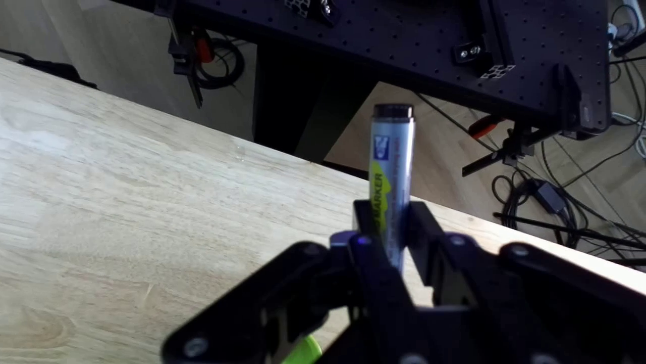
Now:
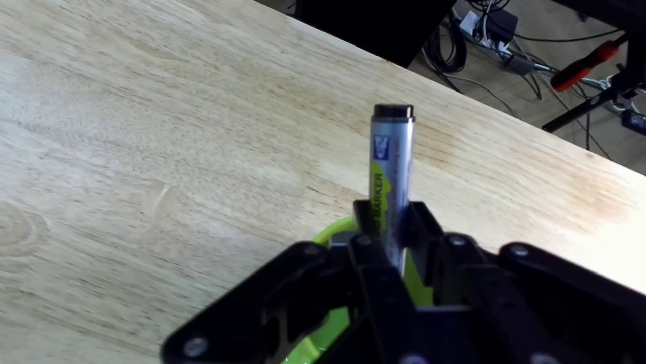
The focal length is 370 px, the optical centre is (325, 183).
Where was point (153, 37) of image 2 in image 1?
[132, 170]
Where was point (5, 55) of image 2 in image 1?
[28, 202]
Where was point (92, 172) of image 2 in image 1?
[98, 281]
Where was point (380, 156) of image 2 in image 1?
moved
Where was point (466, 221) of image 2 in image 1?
hidden
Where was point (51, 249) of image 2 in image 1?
[77, 339]
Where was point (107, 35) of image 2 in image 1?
[98, 174]
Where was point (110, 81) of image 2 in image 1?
[104, 210]
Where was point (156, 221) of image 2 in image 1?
[146, 311]
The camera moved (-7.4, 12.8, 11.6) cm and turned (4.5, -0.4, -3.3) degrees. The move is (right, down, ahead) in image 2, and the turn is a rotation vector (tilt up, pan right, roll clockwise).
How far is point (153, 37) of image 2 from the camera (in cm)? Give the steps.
Match in image 1: (132, 170)
Lens distortion: small
Corrected for the turn = (132, 170) rotated by (-4.5, 0.4, 3.3) degrees = (136, 188)
Disparity in y = 188 − 37 = 151 px
Pixels from centre = 188 − 183 = 5 px
Depth = (focal length × move down − pixels from centre × move ahead) / disparity = (370 × 12.8 − 5 × 11.6) / 151 = (4736 − 58) / 151 = 4678 / 151 = 31.0 cm
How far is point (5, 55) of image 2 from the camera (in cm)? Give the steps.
Match in image 1: (28, 202)
Lens distortion: small
Corrected for the turn = (28, 202) rotated by (-4.5, 0.4, 3.3) degrees = (29, 214)
Disparity in y = 214 − 55 = 159 px
Pixels from centre = 214 − 183 = 31 px
Depth = (focal length × move down − pixels from centre × move ahead) / disparity = (370 × 12.8 − 31 × 11.6) / 159 = (4736 − 359.6) / 159 = 4376.4 / 159 = 27.5 cm
